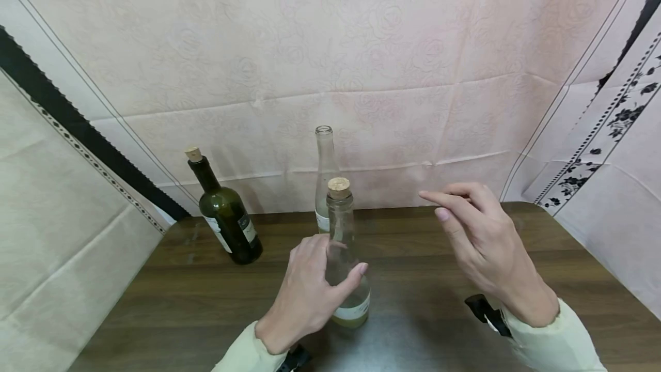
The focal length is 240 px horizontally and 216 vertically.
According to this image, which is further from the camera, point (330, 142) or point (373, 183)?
point (373, 183)

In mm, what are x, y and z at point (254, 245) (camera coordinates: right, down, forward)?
(-174, 148, 548)

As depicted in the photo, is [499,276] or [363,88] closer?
[499,276]

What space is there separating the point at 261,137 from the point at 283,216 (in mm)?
276

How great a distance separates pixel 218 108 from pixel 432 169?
1.528 ft

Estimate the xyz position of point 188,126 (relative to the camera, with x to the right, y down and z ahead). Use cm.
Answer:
(-26.8, -12.4, 45.8)

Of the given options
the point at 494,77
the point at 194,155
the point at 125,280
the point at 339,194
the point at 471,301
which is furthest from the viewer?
the point at 125,280

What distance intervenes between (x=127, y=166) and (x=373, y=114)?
0.53 meters

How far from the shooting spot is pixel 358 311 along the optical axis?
0.38m

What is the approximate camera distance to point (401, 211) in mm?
660

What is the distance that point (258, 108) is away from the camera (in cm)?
44.6

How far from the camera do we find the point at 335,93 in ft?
1.43

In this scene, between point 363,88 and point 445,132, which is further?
point 445,132

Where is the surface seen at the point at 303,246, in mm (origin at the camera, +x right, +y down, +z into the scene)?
(-42, 97, 355)

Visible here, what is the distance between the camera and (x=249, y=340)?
282 millimetres

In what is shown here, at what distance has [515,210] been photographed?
640mm

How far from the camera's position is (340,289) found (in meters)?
0.30

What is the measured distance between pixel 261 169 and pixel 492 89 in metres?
0.49

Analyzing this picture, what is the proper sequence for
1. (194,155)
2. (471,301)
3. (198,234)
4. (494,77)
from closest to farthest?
(471,301)
(194,155)
(494,77)
(198,234)

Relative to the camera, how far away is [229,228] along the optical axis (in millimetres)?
485

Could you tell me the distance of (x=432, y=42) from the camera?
36.9 centimetres

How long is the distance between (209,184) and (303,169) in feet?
0.68

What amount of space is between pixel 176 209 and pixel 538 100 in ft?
2.87
